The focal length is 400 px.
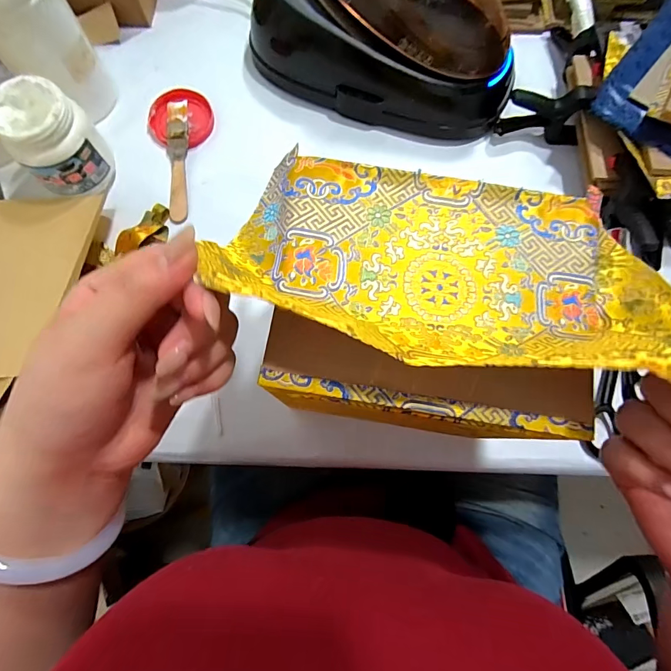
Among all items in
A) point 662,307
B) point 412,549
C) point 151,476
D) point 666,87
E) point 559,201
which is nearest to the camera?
point 662,307

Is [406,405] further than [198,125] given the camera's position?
No

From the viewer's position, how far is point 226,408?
0.386 meters

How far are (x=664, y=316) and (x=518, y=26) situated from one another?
484mm

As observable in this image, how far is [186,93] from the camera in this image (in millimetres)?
460

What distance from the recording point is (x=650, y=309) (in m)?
0.218

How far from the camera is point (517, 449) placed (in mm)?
377

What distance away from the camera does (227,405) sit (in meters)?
0.387

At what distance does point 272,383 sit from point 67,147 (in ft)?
1.081

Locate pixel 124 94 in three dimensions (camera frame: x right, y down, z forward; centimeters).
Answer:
(-24.2, -27.5, 46.0)

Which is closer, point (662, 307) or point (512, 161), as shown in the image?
point (662, 307)

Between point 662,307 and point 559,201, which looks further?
point 559,201

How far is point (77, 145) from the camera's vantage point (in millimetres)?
379

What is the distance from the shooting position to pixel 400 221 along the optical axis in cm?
24.0

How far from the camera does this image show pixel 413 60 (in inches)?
15.76

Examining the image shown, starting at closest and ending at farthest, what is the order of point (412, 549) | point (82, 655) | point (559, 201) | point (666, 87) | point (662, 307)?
point (82, 655)
point (662, 307)
point (559, 201)
point (412, 549)
point (666, 87)

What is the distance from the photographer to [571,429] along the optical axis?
21.3cm

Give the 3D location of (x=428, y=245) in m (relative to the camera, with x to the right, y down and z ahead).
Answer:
(0.055, -0.053, 0.237)

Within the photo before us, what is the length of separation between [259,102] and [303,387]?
0.403 m

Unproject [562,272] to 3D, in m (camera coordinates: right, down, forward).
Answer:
(0.133, -0.037, 0.235)

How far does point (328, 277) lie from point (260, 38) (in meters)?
0.385

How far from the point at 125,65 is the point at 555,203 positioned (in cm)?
50.3

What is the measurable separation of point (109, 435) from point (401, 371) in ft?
0.485
